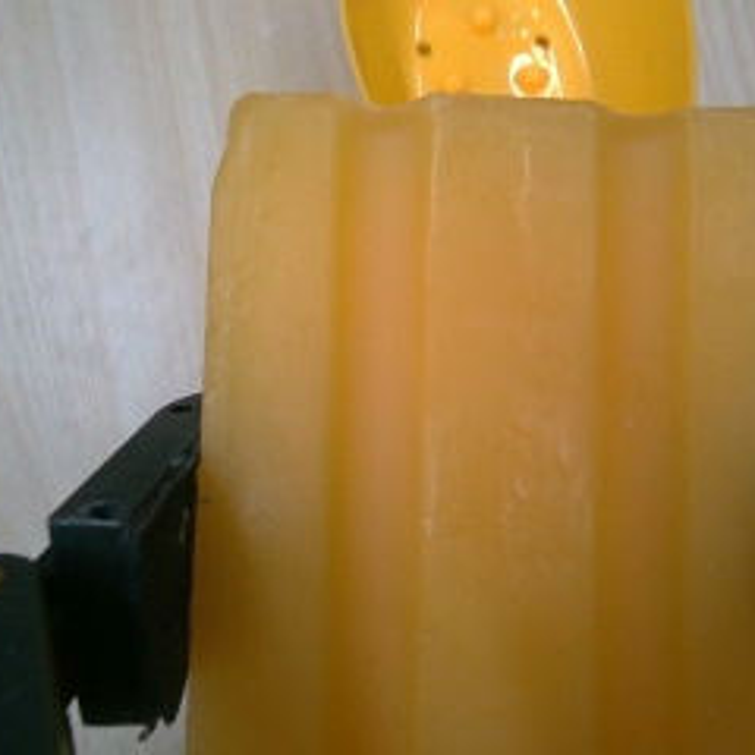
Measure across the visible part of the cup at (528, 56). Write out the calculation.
Physical size ~ 10.5 cm
Edge pixels: (353, 56), (693, 56)
Size in pixels = 693 - 353 = 340 px
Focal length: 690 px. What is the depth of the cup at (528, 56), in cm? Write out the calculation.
Distance from the camera = focal length * physical size / size in pixels = 690 * 10.5 / 340 = 21.3 cm
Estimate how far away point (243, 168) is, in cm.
7.9
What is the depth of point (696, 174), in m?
0.078
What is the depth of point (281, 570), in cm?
7.6
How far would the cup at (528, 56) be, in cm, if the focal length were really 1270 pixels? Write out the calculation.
Distance from the camera = focal length * physical size / size in pixels = 1270 * 10.5 / 340 = 39.2 cm
